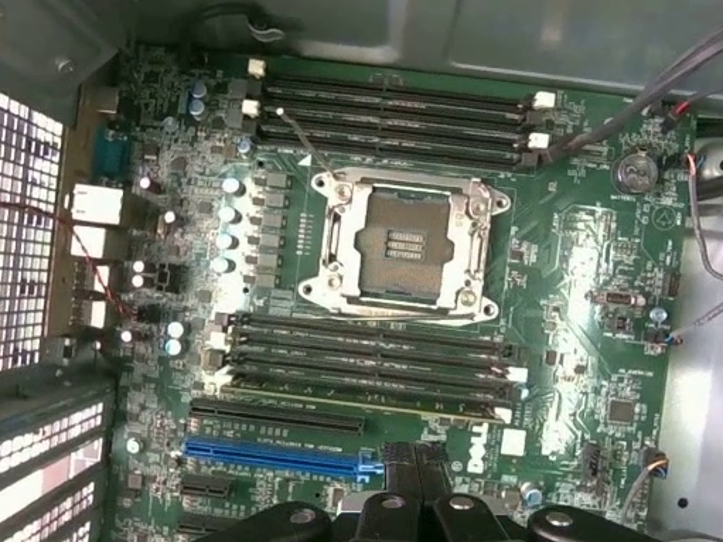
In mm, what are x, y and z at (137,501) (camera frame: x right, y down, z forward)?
(-119, 123, 292)

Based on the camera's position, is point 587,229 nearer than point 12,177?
No

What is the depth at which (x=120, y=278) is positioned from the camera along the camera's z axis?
0.961 feet

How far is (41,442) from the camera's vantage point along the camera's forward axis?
0.231m

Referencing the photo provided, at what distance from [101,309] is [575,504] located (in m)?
0.263

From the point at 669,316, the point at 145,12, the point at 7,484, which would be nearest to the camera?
the point at 7,484

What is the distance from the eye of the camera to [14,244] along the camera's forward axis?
234 mm

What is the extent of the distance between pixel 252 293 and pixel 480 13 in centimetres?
17.0

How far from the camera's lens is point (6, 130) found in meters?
0.223

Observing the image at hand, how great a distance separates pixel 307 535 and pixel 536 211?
0.230m

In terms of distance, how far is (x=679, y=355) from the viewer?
30.0 cm

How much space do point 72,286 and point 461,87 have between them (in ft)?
0.724

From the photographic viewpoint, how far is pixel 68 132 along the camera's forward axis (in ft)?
0.867

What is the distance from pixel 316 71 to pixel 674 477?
0.963 feet

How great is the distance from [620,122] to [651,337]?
0.113 metres

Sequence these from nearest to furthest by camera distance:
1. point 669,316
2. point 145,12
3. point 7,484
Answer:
point 7,484 → point 145,12 → point 669,316

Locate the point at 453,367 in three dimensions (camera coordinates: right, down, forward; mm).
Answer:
(47, 50, 285)

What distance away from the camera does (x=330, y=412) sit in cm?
28.9

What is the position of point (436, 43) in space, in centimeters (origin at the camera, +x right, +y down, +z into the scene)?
(3.5, -10.7, 26.4)

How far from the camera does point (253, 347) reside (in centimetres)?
28.9

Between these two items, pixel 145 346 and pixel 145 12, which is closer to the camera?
pixel 145 12

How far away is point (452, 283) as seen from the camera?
28.4cm

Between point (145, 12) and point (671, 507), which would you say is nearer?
point (145, 12)
